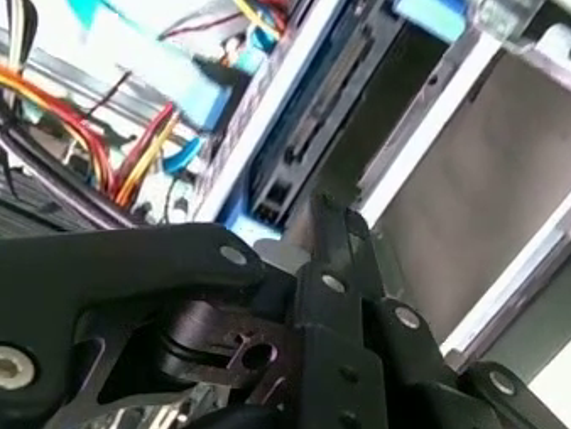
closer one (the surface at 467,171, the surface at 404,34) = The surface at 404,34
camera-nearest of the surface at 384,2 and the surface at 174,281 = The surface at 174,281
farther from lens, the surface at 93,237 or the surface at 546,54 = The surface at 546,54
